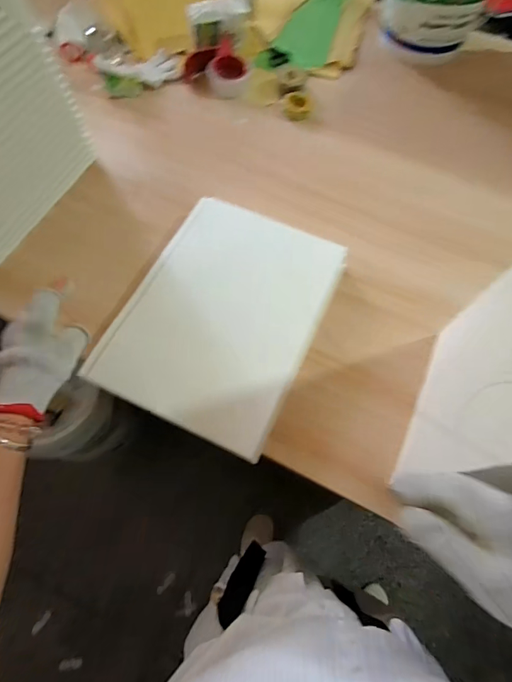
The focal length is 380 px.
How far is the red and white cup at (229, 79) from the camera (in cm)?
86.5
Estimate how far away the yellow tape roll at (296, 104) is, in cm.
86.9
